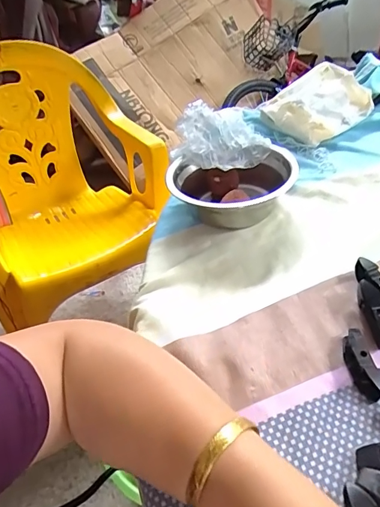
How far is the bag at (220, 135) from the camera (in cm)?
47.1
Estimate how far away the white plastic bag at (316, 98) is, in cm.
57.9
